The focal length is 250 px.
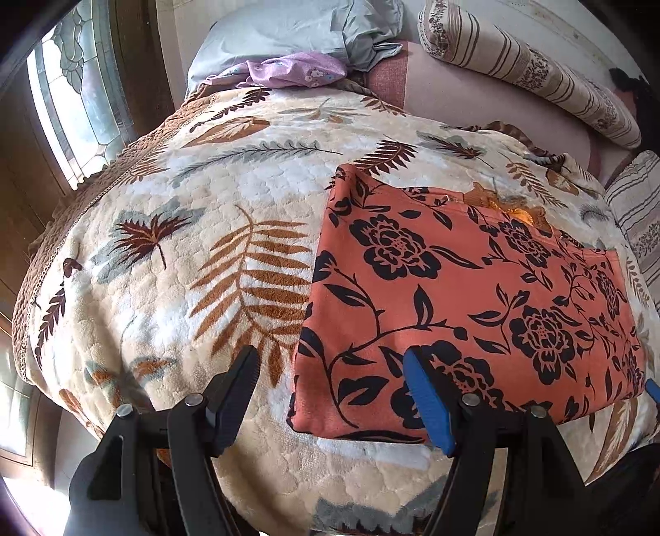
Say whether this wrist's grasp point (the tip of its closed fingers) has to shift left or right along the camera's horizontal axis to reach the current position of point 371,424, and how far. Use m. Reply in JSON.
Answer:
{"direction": "right", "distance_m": 0.024}

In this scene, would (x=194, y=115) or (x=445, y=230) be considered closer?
(x=445, y=230)

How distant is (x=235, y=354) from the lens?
16.8cm

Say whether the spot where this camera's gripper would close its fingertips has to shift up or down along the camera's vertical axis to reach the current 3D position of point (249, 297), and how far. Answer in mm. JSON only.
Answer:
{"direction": "up", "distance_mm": 24}

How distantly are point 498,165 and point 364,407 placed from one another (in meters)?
0.505

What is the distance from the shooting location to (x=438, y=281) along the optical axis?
0.189 meters

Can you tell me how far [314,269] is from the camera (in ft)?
0.593

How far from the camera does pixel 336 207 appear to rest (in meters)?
0.220

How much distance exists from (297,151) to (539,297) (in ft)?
1.189

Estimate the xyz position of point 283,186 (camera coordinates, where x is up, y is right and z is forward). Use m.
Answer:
(0.118, -0.055, 0.288)

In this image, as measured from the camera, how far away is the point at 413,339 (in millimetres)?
160

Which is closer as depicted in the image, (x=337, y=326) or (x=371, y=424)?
(x=371, y=424)

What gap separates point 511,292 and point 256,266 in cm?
22.8

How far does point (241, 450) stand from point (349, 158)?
1.197ft

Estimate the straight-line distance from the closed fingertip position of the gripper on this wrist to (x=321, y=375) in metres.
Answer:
0.019

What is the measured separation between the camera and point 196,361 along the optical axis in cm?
15.9

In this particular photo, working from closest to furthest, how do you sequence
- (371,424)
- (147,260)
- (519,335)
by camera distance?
(371,424) → (519,335) → (147,260)

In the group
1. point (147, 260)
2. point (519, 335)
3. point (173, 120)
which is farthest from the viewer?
point (173, 120)

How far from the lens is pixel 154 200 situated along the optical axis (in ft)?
0.901

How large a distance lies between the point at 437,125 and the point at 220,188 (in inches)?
19.44

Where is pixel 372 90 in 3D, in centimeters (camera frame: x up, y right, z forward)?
(50.1, 11.2, 50.6)

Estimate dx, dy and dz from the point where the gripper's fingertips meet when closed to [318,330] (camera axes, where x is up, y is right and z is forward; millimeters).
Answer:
(7, -6, 23)

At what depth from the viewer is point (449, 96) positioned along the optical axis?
0.452 m

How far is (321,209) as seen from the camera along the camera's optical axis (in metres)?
0.266

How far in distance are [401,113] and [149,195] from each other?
54.7cm

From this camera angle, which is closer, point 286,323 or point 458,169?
point 286,323

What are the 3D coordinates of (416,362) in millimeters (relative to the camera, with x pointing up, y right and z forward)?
(-34, 38, 102)
